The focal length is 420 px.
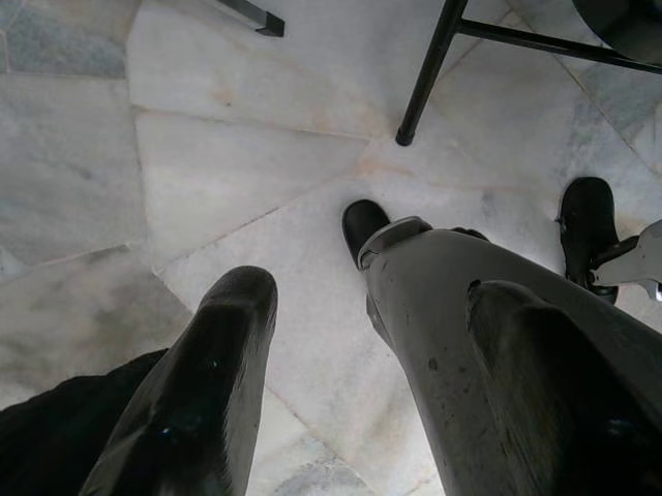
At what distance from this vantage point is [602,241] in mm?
590

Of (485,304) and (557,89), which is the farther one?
(557,89)

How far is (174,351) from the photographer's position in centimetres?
6.7

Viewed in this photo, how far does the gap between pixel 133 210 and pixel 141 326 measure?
0.181 metres

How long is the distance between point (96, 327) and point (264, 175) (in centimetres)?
36.0

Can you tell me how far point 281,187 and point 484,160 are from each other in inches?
11.85

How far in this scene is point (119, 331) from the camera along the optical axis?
662mm

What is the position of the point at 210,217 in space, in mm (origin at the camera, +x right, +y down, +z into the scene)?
(-190, -44, 632)

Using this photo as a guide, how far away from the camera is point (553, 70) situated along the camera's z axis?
604mm

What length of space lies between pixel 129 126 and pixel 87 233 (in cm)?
17.5

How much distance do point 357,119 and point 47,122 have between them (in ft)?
1.515

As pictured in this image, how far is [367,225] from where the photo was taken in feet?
1.941

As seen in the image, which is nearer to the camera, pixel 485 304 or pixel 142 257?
pixel 485 304

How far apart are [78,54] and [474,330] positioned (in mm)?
721

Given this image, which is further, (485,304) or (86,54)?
(86,54)

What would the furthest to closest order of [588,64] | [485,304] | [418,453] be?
[418,453] > [588,64] > [485,304]

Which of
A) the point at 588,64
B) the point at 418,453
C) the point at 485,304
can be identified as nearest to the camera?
the point at 485,304

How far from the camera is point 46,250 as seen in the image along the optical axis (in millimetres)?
647

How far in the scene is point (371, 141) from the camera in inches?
24.27

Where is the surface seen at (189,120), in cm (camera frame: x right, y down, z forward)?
(-21.5, -18.5, 61.6)

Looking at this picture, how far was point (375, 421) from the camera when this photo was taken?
0.666 meters

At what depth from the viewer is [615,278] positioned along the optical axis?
1.758 ft

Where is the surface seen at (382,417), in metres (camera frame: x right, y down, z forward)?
(0.071, 0.271, 0.665)
